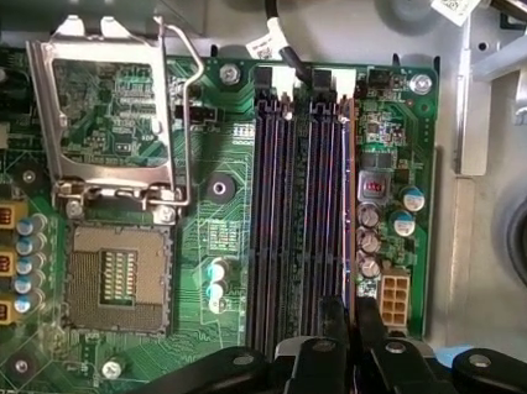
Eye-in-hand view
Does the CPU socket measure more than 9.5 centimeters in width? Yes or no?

No.

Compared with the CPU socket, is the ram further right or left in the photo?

Right.

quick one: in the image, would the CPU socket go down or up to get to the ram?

Up.

